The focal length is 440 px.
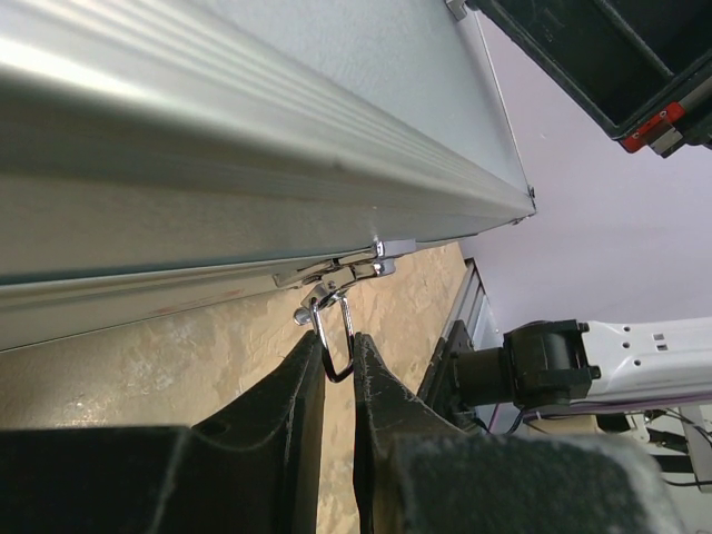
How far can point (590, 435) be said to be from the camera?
0.034m

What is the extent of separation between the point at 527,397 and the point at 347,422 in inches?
8.84

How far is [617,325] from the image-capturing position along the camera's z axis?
0.430 meters

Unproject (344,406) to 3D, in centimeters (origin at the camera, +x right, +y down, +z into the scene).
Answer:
(-1.4, 10.0, 32.0)

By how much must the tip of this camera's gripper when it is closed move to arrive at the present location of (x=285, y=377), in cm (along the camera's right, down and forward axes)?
(-1.0, 0.1, -4.6)

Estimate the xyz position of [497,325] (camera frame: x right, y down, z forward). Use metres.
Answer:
(0.249, 0.101, 0.800)

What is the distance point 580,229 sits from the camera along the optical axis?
2.260ft

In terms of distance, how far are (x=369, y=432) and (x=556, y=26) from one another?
0.158 metres

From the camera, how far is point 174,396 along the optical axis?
199 mm

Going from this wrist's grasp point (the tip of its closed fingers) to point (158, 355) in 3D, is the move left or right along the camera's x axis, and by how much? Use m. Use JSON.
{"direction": "left", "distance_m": 0.085}

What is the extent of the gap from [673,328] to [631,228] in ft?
0.975

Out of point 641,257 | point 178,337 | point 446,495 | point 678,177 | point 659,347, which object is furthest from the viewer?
point 641,257

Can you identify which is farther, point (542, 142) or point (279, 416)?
point (542, 142)

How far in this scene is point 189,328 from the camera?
216 millimetres

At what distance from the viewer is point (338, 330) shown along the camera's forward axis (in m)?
0.337

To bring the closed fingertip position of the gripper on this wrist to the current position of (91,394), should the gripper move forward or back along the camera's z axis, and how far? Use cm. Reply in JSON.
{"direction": "forward", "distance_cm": 1.9}

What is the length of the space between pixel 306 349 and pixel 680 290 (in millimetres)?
749

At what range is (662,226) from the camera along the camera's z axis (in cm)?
64.7

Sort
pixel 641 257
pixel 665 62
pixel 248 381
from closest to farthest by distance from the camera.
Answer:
pixel 665 62
pixel 248 381
pixel 641 257

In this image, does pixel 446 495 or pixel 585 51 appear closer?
pixel 446 495

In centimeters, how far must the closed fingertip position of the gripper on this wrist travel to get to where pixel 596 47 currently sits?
13.8

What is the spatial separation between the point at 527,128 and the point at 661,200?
0.730 feet

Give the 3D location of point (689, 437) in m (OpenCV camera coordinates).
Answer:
(0.552, 0.283, 0.726)

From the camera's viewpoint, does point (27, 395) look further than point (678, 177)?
No

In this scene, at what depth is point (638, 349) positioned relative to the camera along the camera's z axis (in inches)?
16.37

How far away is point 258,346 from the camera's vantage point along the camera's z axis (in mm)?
256

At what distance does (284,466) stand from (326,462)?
0.240m
